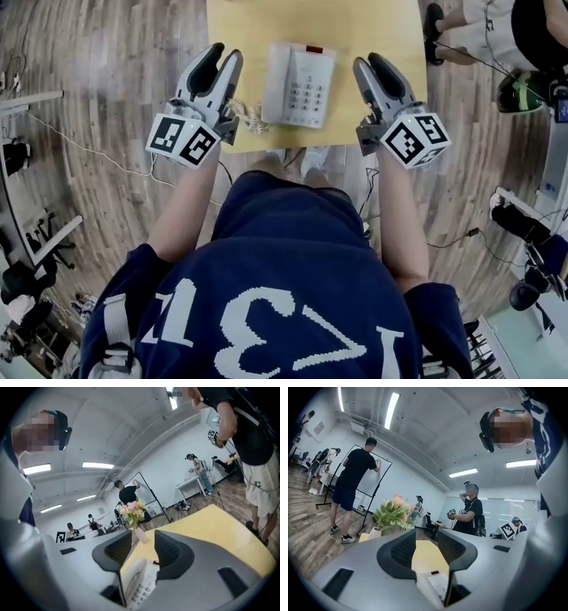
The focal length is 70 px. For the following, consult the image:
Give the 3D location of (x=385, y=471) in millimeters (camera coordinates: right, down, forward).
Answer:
(-936, -593, 1270)

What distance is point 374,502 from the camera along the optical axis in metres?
2.393

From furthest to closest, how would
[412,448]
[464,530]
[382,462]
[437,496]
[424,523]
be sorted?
[437,496], [424,523], [412,448], [382,462], [464,530]

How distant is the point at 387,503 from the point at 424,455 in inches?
150.24

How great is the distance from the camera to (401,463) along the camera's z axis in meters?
2.934

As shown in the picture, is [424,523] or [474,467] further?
[424,523]

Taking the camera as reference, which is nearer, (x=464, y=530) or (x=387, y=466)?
(x=464, y=530)

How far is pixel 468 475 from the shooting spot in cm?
339.5

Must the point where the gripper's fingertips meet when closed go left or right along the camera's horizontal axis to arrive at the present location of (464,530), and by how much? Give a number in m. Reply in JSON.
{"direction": "right", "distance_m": 0.458}

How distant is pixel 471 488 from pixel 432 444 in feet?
9.708

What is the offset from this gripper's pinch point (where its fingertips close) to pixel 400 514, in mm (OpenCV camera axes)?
(-116, 9, 135)

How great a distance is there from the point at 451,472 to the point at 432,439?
2260 millimetres

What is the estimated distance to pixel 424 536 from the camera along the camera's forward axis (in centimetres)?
273.0

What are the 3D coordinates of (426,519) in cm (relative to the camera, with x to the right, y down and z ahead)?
(-10.8, 125.9, 374.5)

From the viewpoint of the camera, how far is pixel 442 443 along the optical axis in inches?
95.45

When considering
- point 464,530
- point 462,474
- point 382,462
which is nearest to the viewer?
point 464,530

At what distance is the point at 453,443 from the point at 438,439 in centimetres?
66.8

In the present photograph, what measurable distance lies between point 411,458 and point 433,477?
141.5 cm

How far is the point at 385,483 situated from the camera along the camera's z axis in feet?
8.544

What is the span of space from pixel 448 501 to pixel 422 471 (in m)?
2.348

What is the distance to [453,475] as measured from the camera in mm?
2802

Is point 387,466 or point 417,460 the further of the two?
point 417,460

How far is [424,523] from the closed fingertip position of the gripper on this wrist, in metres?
3.847

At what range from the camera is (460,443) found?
2.086 m

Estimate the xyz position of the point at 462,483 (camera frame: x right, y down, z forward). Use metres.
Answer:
(2.133, -0.890, 3.780)

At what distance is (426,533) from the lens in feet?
10.594

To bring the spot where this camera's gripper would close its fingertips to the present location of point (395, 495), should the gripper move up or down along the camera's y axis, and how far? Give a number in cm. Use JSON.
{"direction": "up", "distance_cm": 6.4}
